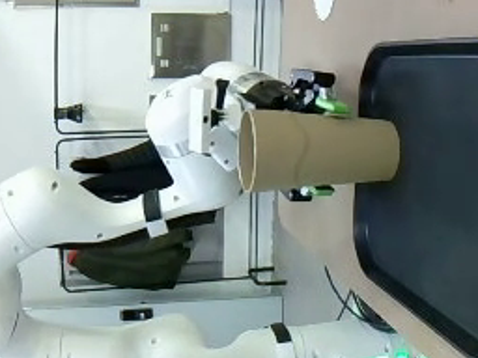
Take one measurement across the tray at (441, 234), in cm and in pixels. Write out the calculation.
True size: about 26.3 cm
Edge pixels: (439, 332), (453, 40)
Size in the image = sqrt((453 - 439)^2 + (332 - 40)^2) = 292 px
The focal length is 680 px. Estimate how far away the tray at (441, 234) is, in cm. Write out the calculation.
Depth = focal length * true size / size in the image = 680 * 26.3 / 292 = 61.2 cm
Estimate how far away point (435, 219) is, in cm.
63.3
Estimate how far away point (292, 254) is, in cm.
425.1
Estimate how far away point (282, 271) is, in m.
4.483
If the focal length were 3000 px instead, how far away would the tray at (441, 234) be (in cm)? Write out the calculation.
Depth = focal length * true size / size in the image = 3000 * 26.3 / 292 = 270.2 cm
